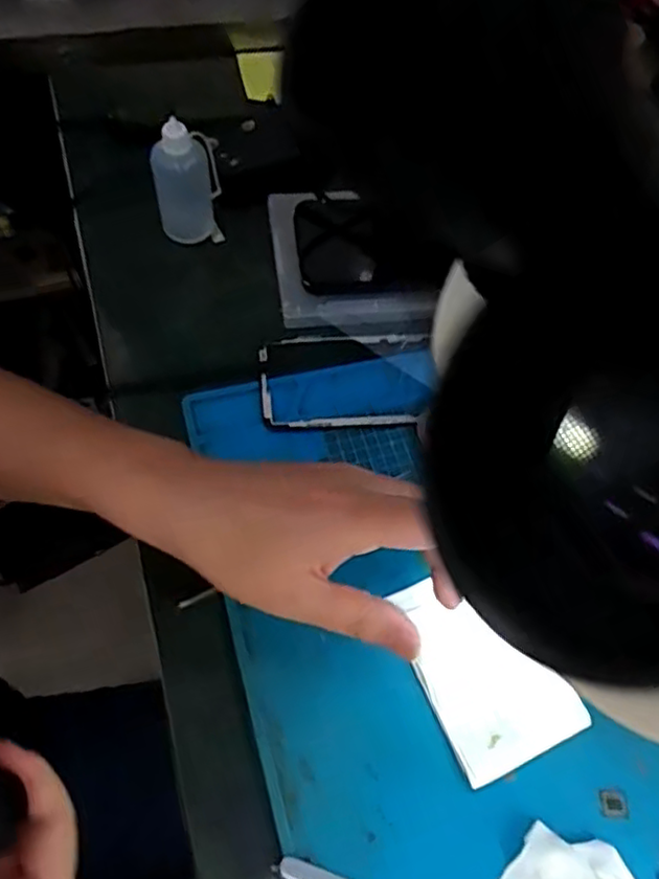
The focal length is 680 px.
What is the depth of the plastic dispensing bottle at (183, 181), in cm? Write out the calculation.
Edge pixels: (172, 116), (196, 244)
Physical span ≈ 8.9 cm
Span in pixels = √((196 − 172)² + (244 − 116)²) = 130 px
Depth = focal length × physical span ÷ span in pixels = 680 × 8.9 ÷ 130 = 46.6 cm
